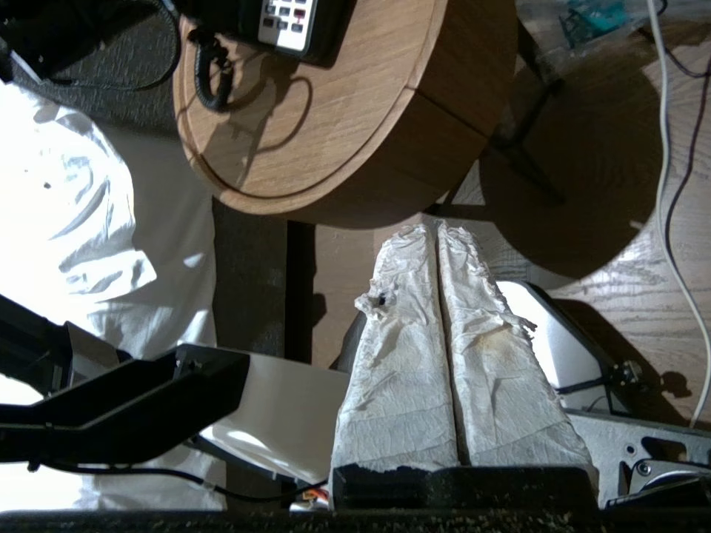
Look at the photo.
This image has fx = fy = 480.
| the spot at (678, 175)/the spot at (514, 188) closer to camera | the spot at (678, 175) |
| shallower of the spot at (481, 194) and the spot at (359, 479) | the spot at (359, 479) |
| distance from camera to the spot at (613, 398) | 607 millimeters |
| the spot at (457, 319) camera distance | 93 millimeters |
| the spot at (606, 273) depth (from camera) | 828 millimeters |
